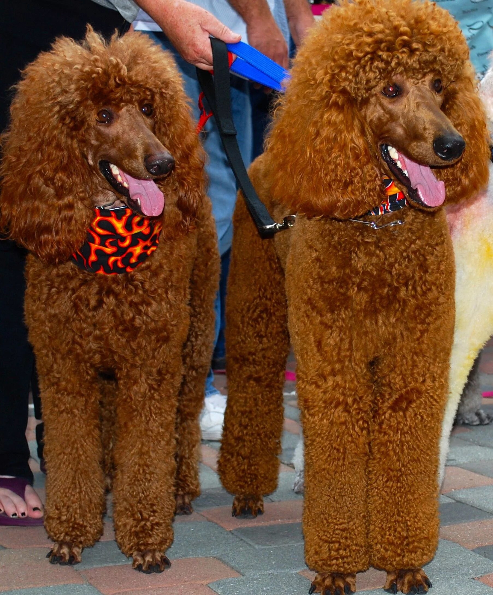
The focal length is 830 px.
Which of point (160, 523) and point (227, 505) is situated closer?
point (160, 523)

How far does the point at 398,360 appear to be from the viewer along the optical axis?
2447 mm

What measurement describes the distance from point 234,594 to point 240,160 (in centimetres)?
147

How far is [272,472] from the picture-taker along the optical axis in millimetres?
3197

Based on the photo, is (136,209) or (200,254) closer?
(136,209)

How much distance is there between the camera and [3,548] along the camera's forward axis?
2861 millimetres

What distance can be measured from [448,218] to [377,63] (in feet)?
2.73

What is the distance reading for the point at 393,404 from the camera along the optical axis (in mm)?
2475

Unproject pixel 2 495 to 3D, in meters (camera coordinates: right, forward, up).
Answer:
(-0.92, 3.12, -0.75)

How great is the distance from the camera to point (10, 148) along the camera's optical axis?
8.80 feet

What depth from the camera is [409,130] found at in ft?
7.49

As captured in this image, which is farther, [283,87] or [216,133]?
[216,133]

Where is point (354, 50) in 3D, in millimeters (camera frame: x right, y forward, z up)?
(297, 2283, 681)

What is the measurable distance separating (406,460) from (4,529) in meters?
1.53

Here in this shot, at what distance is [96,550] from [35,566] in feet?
0.75

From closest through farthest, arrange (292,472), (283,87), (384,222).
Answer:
(384,222)
(283,87)
(292,472)

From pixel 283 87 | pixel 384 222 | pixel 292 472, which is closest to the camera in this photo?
pixel 384 222

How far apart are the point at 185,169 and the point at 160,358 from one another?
65 cm

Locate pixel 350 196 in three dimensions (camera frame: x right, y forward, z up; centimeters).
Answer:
(29, 233, 28)

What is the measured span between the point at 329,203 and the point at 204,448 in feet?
6.35

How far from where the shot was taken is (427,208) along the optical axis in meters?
2.32

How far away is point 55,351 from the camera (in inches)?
106

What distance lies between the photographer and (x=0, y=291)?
3.11m
